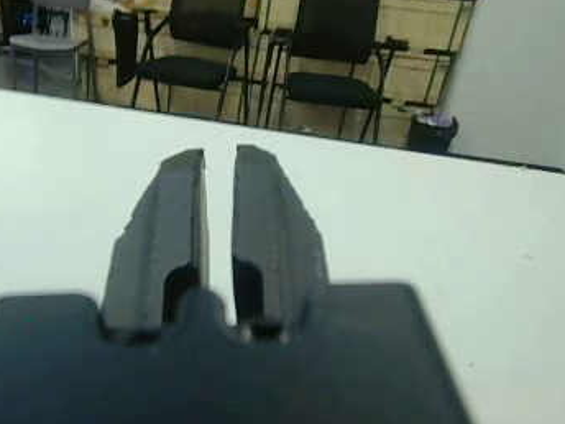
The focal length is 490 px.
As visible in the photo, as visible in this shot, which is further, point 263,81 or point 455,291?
point 263,81

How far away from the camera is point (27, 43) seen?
237.8 cm

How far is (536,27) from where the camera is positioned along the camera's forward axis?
256.2cm

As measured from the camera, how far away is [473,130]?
2775 millimetres

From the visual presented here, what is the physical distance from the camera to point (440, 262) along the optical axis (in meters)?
0.417

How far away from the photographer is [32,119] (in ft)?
1.856

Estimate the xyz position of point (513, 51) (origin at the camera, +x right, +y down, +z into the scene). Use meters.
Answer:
(1.170, -0.824, 2.616)

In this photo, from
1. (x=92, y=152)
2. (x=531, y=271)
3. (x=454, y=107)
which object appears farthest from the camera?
(x=454, y=107)

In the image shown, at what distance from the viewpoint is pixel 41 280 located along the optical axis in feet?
1.014

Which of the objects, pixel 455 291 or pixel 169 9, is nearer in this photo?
pixel 455 291

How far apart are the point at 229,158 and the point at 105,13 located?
8.026ft

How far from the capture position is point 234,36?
2520mm

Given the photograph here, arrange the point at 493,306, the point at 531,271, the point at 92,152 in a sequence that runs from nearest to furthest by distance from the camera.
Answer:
the point at 493,306 < the point at 531,271 < the point at 92,152

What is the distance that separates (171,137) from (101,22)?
243.4 centimetres

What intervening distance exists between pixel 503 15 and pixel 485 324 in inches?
104.16

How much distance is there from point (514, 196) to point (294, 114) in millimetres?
2217

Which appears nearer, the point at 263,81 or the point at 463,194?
the point at 463,194

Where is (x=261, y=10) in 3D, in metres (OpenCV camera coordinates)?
(-0.115, -1.154, 2.732)

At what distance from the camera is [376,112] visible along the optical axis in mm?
2610

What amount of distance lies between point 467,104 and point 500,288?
255.7 centimetres

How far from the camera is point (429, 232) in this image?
1.513 feet

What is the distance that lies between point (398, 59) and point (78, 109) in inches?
94.89

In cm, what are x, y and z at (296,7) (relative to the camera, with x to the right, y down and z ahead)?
(8.0, -115.1, 270.6)
